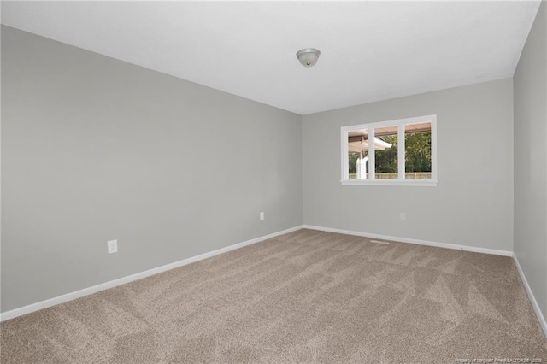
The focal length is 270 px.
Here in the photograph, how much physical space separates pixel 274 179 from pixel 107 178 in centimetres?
265

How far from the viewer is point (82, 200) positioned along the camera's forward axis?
2.52 m

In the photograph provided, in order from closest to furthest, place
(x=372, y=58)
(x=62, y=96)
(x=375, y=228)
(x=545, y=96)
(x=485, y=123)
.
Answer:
(x=545, y=96), (x=62, y=96), (x=372, y=58), (x=485, y=123), (x=375, y=228)

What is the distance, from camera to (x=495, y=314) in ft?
6.75

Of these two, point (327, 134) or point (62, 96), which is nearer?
point (62, 96)

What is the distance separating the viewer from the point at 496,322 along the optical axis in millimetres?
1958

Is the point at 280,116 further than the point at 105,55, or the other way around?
the point at 280,116

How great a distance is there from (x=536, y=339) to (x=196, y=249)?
3.18 m

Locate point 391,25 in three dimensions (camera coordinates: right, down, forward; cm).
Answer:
(94, -126, 219)

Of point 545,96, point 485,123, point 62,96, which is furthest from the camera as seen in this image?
point 485,123

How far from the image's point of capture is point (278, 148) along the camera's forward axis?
4.84m

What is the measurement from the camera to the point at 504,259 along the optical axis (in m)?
3.33

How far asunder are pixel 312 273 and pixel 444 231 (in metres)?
2.24

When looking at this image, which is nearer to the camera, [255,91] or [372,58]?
[372,58]

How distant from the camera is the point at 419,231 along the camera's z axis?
162 inches

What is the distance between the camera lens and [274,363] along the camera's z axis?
5.20 feet

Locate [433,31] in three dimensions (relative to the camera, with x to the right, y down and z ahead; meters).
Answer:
(1.34, -1.26, 2.29)

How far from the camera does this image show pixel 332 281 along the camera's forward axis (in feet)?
9.04

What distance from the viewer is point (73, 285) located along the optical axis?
2457mm

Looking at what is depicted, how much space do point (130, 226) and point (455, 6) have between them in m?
3.41

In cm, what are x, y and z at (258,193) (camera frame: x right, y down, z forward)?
(-24, 19, 444)

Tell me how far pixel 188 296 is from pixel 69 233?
1194 millimetres

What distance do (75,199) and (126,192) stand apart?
17.5 inches
